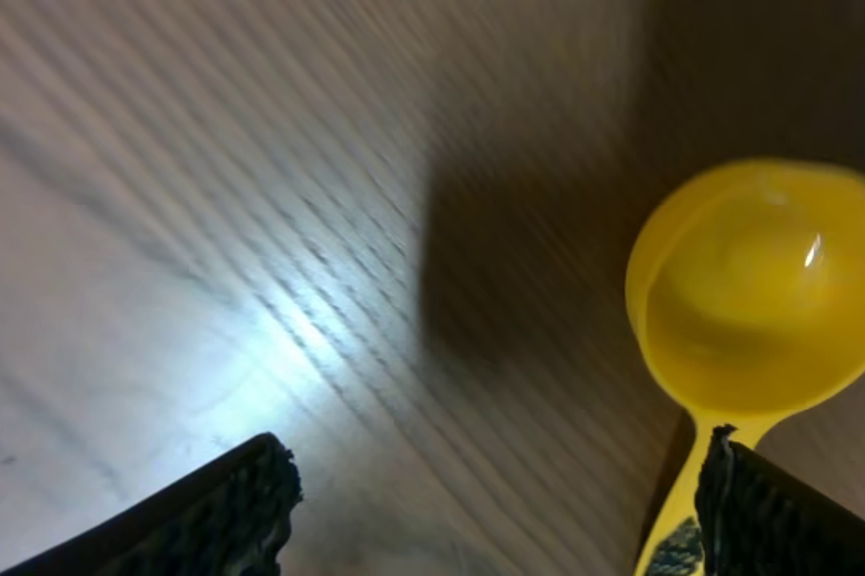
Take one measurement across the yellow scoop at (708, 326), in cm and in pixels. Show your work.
Real span ≈ 6.1 cm
Endpoints: (635, 247), (790, 415)
Apparent span = sqrt((790 - 635)^2 + (415 - 247)^2) = 229 px
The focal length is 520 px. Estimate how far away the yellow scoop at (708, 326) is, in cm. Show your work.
Depth = focal length * real span / apparent span = 520 * 6.1 / 229 = 13.9 cm
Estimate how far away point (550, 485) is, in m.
0.168
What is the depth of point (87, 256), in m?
0.144
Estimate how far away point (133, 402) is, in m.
0.155
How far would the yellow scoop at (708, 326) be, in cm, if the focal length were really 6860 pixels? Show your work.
Depth = focal length * real span / apparent span = 6860 * 6.1 / 229 = 182.7 cm
